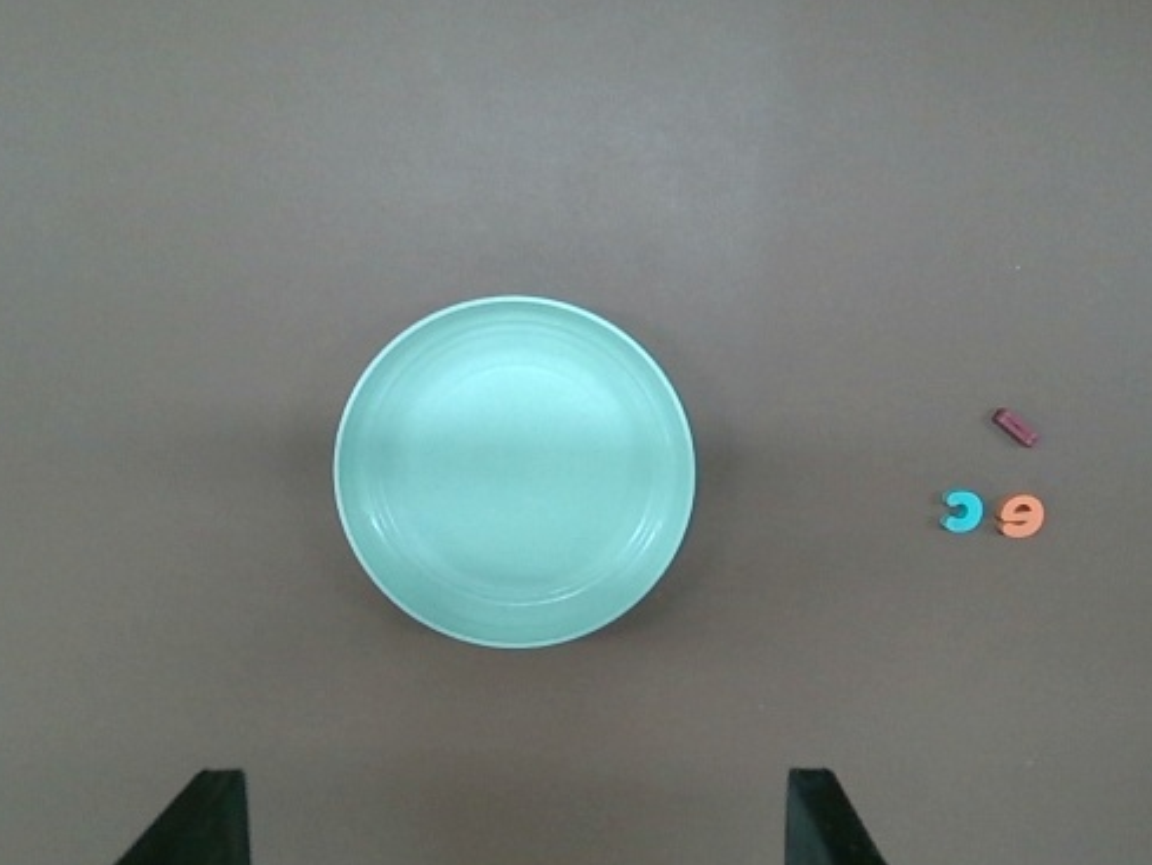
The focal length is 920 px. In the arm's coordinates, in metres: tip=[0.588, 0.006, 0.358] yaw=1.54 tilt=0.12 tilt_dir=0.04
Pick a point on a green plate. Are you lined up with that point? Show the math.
Green plate: at (514, 456)
Spot straight below the gripper: (553, 423)
Error right in the picture ≈ -0.022 m
Error up in the picture ≈ -0.018 m
Picture right, in the arm's axes = (cos(yaw), sin(yaw)) = (cos(1.54), sin(1.54)) = (0.031, 1.000)
Picture up, in the arm's axes = (-sin(yaw), cos(yaw)) = (-1.000, 0.031)
Move = error right × picture right + error up × picture up = -0.022 × (0.031, 1.000) + (-0.018) × (-1.000, 0.031) = (0.017, -0.023) m
Goal = tip + move = (0.588, 0.006) + (0.017, -0.023) = (0.605, -0.017) m
Length of the move = √(0.017² + (-0.023)²) = 0.029 m
Lined up (within 0.02 m)? 0.029 ≥ 0.02, so no
